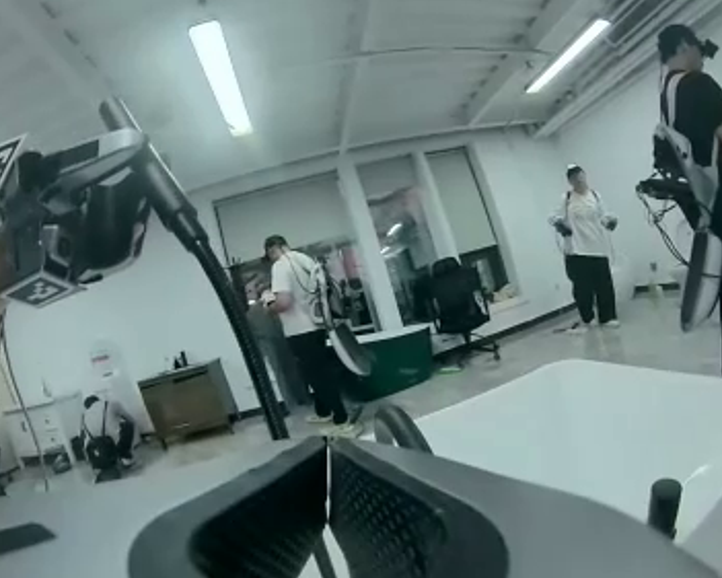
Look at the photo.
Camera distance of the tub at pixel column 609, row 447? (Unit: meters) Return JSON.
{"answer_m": 0.73}
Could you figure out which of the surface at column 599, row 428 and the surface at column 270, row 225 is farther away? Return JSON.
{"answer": "surface at column 270, row 225"}
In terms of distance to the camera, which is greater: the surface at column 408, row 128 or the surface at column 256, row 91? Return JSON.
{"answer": "surface at column 408, row 128"}
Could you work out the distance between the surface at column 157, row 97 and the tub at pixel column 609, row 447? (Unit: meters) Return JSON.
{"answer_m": 3.08}
